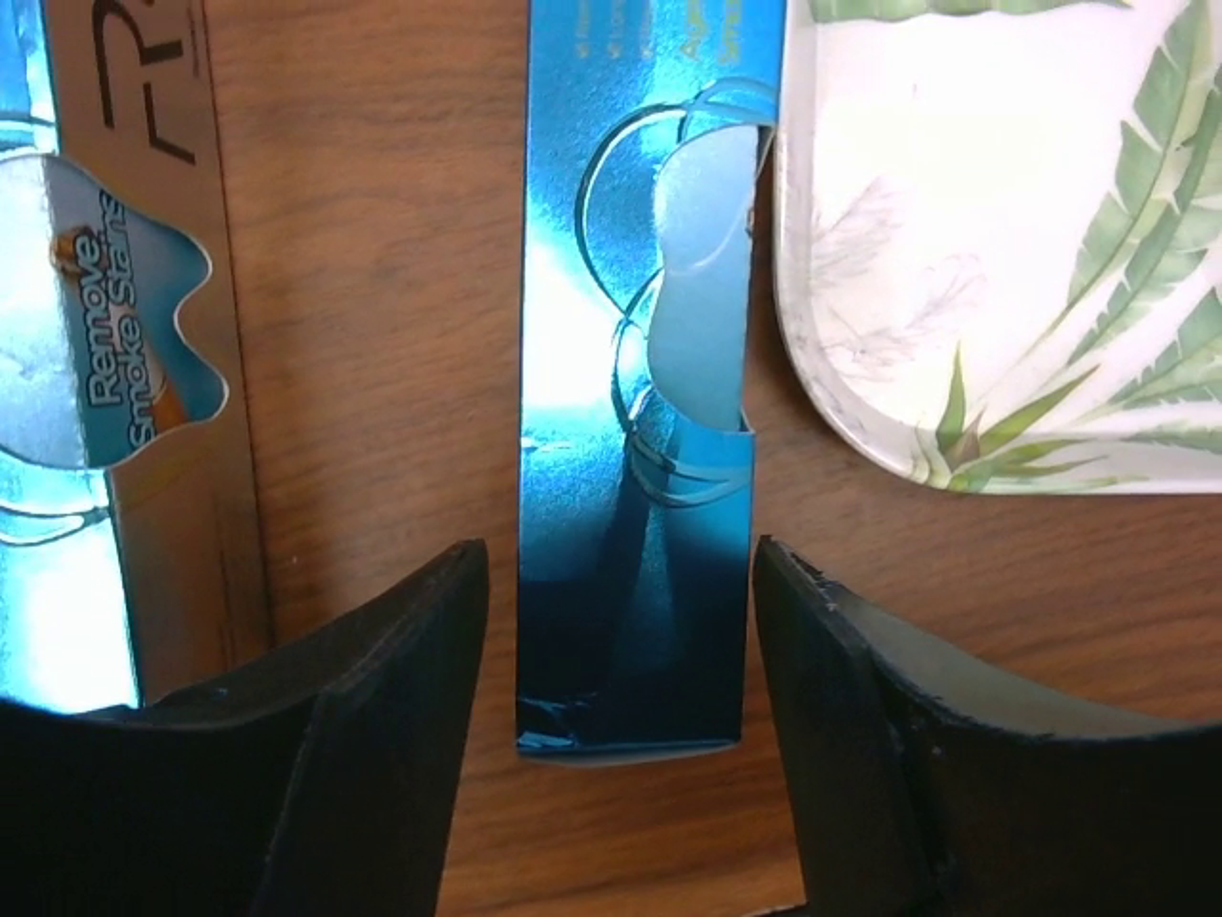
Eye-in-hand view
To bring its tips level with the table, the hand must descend 2.2 cm.
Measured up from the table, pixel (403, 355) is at 0.0 cm.
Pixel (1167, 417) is 0.0 cm above the table.
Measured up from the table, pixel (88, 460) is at 4.7 cm.
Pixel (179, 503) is 3.0 cm above the table.
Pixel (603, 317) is 4.1 cm above the table.
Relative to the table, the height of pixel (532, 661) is 4.5 cm.
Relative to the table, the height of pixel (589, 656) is 4.5 cm.
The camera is 16.8 cm above the table.
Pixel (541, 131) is 4.2 cm above the table.
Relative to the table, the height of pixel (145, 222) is 2.7 cm.
